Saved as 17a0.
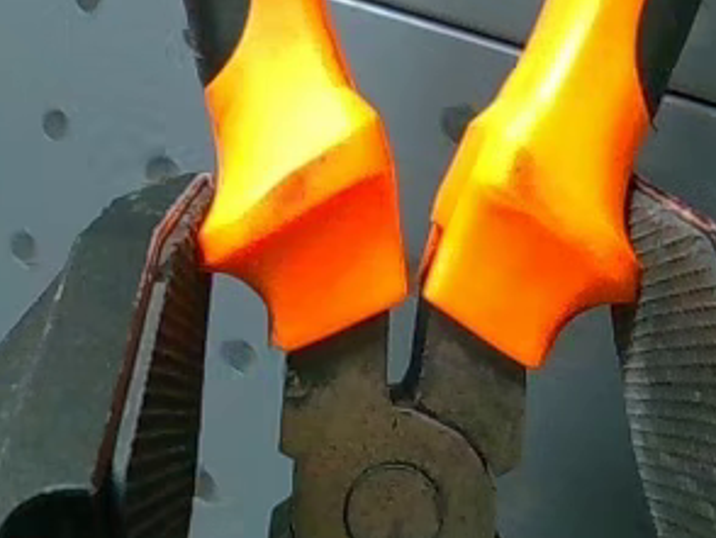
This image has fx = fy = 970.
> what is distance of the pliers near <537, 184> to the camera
That's 3.3 in.
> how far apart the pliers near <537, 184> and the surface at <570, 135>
Looks like 0.2 in.
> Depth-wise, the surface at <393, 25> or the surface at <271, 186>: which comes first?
It's the surface at <271, 186>.
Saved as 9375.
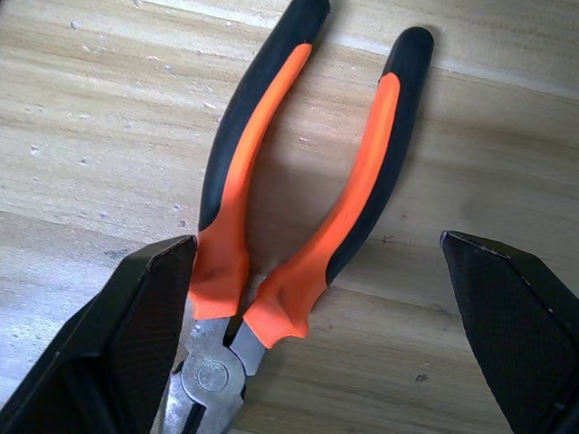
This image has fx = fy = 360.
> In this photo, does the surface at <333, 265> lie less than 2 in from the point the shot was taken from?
No.
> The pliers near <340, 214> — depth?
It's roughly 4.0 in from the lens.
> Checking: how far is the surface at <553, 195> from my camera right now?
It's about 4.6 in away.
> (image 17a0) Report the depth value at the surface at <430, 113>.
I'd estimate 5.7 in.
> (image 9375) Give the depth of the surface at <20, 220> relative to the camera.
Depth: 4.6 in.
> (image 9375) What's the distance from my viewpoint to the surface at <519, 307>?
I'd estimate 2.7 in.
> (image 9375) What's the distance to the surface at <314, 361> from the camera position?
Roughly 4.7 in.
